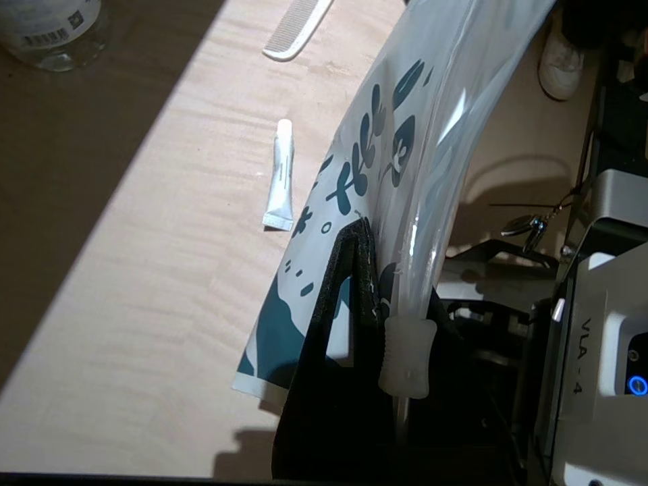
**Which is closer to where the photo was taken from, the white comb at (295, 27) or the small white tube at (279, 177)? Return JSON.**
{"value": "small white tube"}

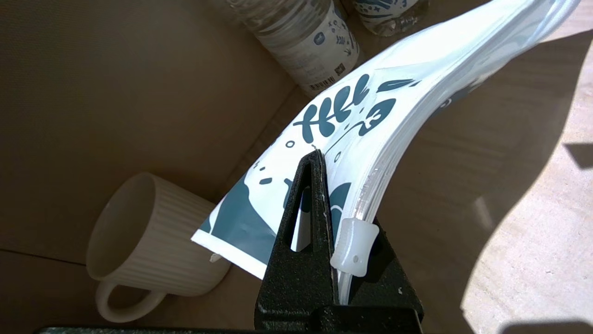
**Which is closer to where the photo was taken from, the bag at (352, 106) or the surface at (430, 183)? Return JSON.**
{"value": "bag at (352, 106)"}

